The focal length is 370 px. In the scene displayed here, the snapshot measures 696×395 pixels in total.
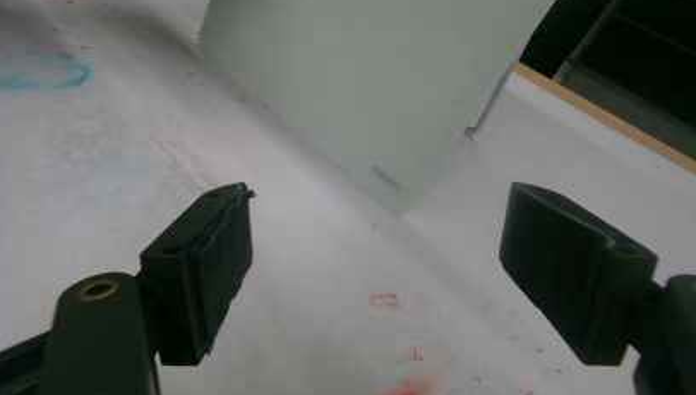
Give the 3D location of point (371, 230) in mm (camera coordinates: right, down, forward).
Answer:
(13, 18, 206)

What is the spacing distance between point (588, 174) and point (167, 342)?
0.34 m

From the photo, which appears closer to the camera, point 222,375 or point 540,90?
point 222,375

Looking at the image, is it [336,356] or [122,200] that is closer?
[336,356]

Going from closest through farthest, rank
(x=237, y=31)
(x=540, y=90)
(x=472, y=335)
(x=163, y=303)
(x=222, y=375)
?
(x=163, y=303) < (x=222, y=375) < (x=472, y=335) < (x=237, y=31) < (x=540, y=90)

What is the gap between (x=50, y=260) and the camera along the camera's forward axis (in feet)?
0.50

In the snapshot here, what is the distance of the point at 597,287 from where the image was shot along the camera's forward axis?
0.07m

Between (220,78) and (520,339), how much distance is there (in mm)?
251

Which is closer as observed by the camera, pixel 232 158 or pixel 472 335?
pixel 472 335

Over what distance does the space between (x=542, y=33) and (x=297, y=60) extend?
1.50 meters

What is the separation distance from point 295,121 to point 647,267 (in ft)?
0.70

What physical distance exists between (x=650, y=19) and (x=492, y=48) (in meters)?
1.46

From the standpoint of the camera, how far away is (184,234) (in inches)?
2.85

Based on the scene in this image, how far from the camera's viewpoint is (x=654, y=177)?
328 millimetres

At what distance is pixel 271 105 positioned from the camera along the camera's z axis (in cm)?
25.8

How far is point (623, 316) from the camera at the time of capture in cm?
6.9

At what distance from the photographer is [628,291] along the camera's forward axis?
0.222 ft

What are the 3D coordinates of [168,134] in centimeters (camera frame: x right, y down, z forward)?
(-10.5, -3.7, 21.8)

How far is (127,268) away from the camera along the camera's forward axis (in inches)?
6.24

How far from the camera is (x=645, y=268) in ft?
0.22

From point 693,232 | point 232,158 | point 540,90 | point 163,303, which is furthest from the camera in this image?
point 540,90

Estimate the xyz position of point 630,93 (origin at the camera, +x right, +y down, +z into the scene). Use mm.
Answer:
(1005, -370, 1318)

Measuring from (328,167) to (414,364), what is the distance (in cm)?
12.3
